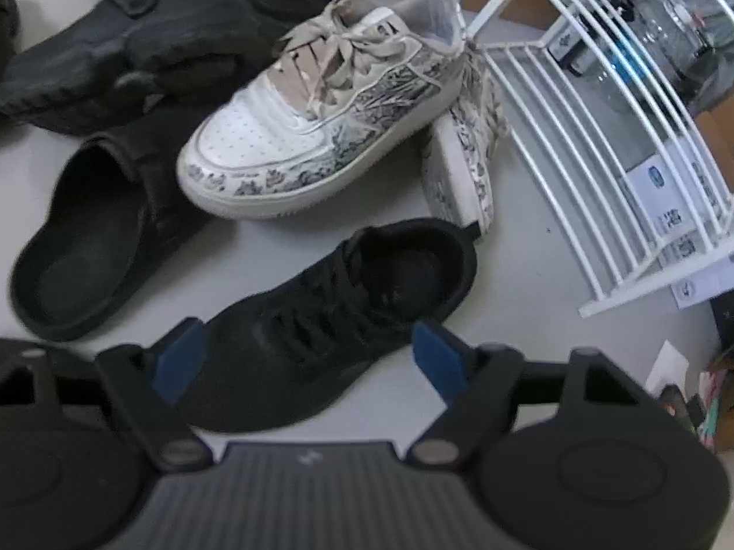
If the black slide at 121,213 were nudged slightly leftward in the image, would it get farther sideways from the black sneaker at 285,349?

yes

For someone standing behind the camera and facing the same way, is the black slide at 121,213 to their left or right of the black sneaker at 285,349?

left

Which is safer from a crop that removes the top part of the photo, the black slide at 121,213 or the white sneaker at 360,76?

the black slide

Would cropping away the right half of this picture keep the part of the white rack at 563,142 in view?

no

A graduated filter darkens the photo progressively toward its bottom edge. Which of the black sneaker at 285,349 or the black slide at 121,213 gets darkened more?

the black sneaker

